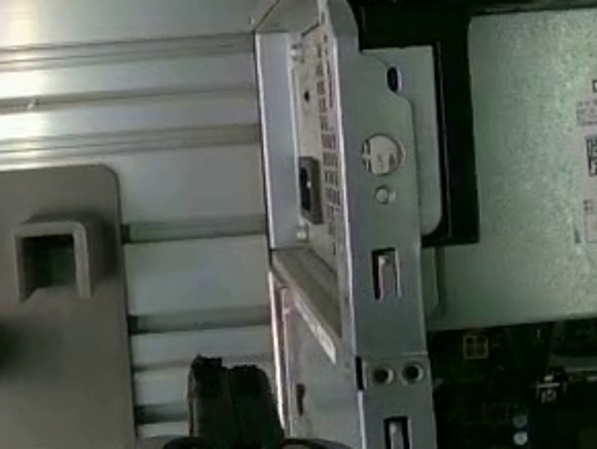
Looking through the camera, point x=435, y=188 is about 19 centimeters away.
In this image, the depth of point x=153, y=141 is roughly 35 centimeters.
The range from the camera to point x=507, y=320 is 21 centimeters.
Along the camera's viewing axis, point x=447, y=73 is 19 centimeters out.
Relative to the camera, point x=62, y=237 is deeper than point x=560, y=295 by 12 centimeters.
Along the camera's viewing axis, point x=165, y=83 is 34 centimeters out.
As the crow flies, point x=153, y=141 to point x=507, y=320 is 19 centimeters.
